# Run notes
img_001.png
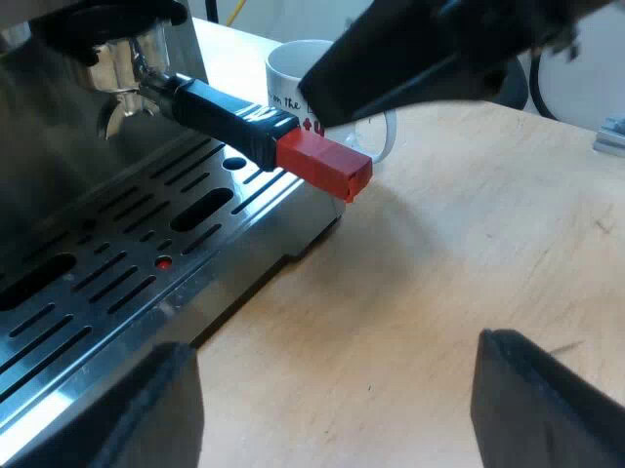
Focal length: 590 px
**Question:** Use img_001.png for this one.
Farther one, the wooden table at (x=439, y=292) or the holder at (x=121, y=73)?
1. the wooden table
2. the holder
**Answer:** 1

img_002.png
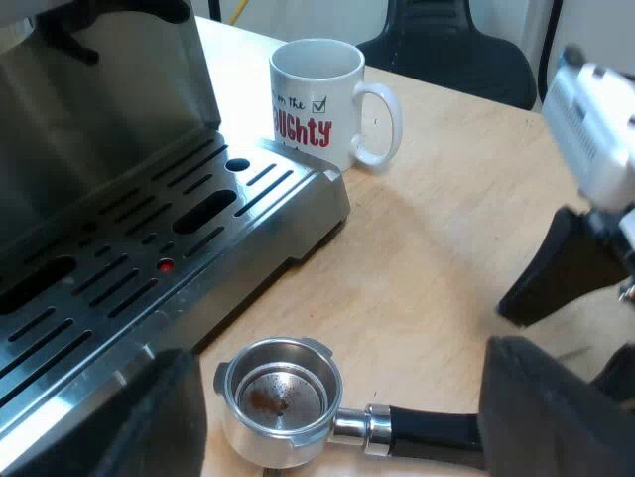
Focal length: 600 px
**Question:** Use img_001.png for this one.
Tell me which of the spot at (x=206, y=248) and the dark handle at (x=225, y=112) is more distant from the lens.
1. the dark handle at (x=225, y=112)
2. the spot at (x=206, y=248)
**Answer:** 2

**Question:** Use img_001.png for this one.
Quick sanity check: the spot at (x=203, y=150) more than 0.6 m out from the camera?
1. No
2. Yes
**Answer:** 1

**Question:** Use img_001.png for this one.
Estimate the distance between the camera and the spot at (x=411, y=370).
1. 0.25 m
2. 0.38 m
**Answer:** 2

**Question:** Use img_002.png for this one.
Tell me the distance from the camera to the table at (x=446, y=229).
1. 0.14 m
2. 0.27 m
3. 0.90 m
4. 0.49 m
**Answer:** 4

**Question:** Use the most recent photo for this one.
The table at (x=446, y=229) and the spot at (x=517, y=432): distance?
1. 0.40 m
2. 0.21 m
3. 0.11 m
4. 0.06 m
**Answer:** 1

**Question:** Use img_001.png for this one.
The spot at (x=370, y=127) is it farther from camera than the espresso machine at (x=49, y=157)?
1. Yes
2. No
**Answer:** 1

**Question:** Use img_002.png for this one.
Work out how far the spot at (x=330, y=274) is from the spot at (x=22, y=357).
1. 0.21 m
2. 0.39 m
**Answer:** 1

